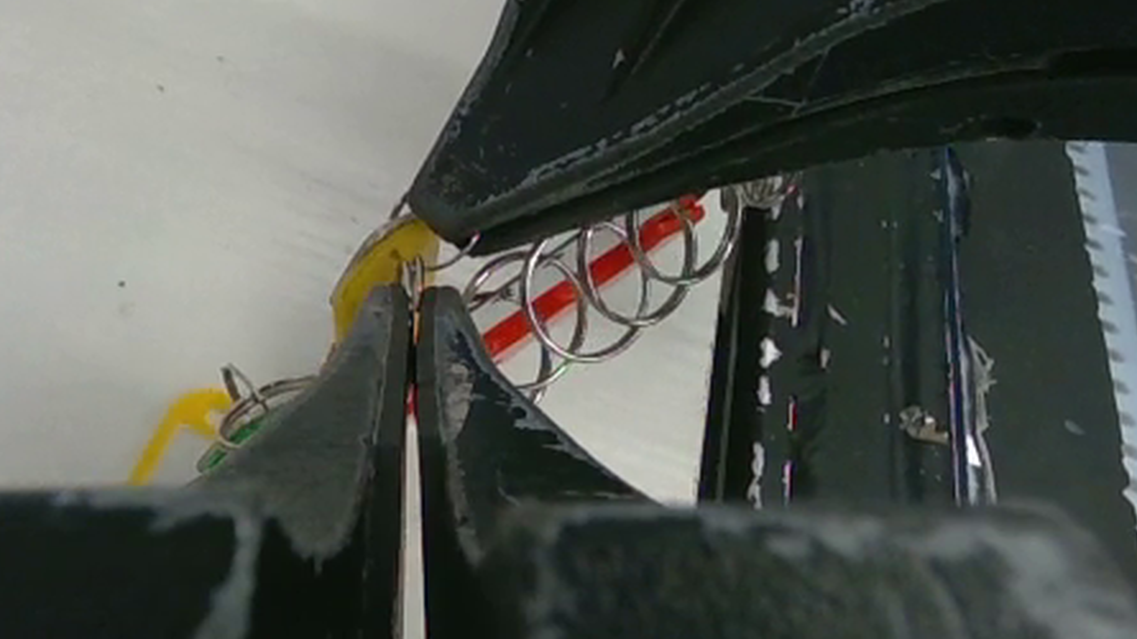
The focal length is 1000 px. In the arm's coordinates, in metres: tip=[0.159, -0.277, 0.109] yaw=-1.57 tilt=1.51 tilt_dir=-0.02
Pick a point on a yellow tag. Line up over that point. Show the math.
Yellow tag: at (404, 241)
Where the gripper would land: (333, 509)
Error right in the image: about -0.001 m
Error up in the image: about 0.014 m
Image right, in the arm's axes = (cos(yaw), sin(yaw)) = (cos(-1.57), sin(-1.57)) = (0.001, -1.000)
Image up, in the arm's axes = (-sin(yaw), cos(yaw)) = (1.000, 0.001)
Move = error right * image right + error up * image up = -0.001 * (0.001, -1.000) + 0.014 * (1.000, 0.001) = (0.014, 0.001) m
New position = tip + move = (0.159, -0.277) + (0.014, 0.001) = (0.173, -0.276) m
Length of the move = sqrt(0.014^2 + 0.001^2) = 0.014 m
Lined up to begin with (within 0.02 m)? 0.014 < 0.02, so yes
